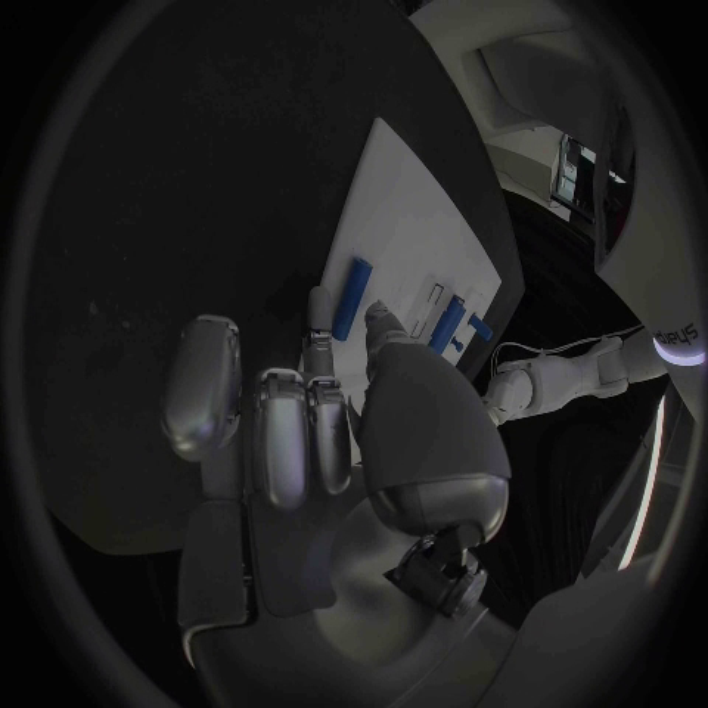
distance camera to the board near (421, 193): 13 centimetres.
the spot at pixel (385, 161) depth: 11 centimetres.
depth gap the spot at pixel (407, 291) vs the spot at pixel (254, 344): 5 centimetres.
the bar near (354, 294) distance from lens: 14 centimetres.
